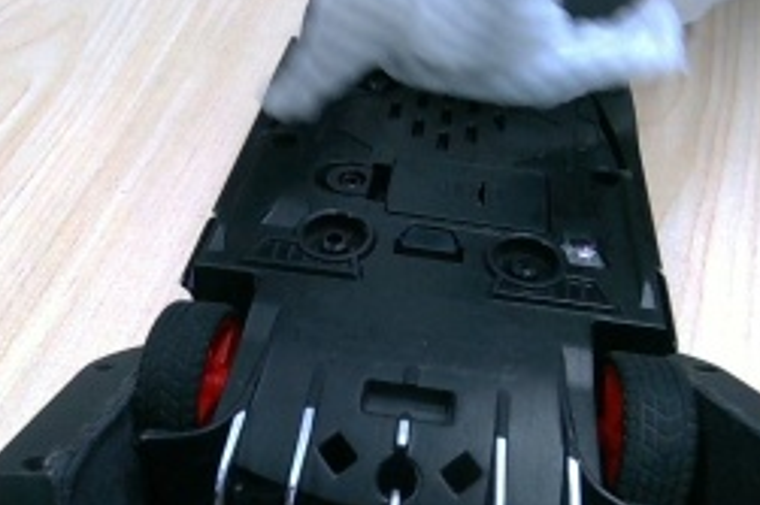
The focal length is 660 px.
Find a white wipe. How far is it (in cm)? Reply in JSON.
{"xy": [470, 37], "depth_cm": 10.8}
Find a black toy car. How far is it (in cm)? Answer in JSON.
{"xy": [413, 397], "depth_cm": 7.4}
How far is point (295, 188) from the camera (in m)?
0.098
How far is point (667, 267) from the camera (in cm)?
13.5
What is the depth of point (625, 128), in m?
0.106
